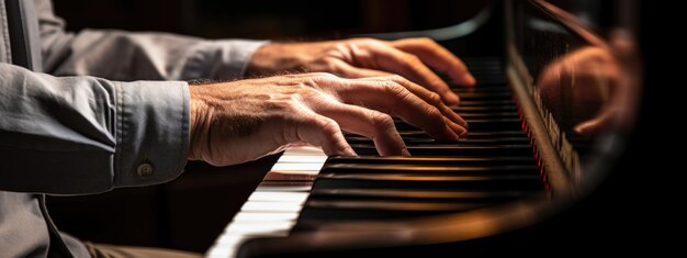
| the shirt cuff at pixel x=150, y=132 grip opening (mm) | 57 |
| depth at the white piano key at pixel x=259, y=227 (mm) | 904 |
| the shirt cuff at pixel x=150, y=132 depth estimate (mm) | 1048 |
